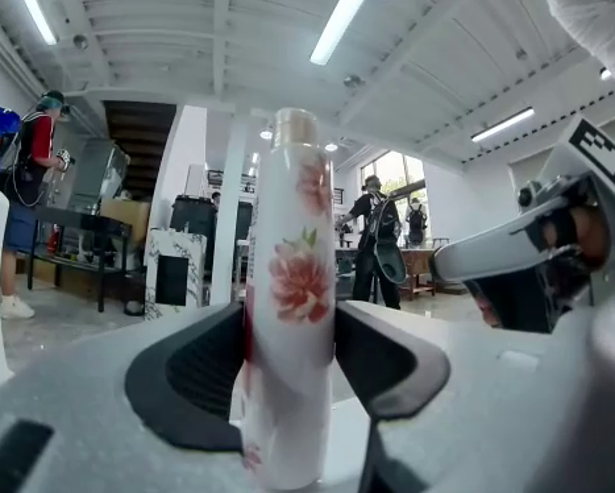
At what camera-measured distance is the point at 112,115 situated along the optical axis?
1.88m

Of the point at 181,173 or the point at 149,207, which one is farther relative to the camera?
the point at 181,173

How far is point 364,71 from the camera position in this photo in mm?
1865

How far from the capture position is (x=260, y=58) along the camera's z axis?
165.0 centimetres

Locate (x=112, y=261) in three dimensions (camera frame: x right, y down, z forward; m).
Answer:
(-2.346, 0.304, 1.836)

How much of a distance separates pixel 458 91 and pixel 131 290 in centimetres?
488.9

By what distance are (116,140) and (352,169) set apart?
600.3 centimetres

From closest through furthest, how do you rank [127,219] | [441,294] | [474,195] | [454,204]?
1. [127,219]
2. [441,294]
3. [474,195]
4. [454,204]

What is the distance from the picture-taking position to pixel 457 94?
202.5 cm

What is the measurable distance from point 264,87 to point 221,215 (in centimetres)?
187.5

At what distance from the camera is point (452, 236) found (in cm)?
459.8

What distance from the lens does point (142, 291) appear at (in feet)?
5.65

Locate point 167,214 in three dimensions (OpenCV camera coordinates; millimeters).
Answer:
(-1907, -378, 2337)

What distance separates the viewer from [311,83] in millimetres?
2105

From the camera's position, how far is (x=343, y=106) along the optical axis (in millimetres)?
2550

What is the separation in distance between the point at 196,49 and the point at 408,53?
2402mm

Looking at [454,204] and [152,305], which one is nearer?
[152,305]

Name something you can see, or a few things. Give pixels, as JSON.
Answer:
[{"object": "bottle", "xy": [295, 270]}]
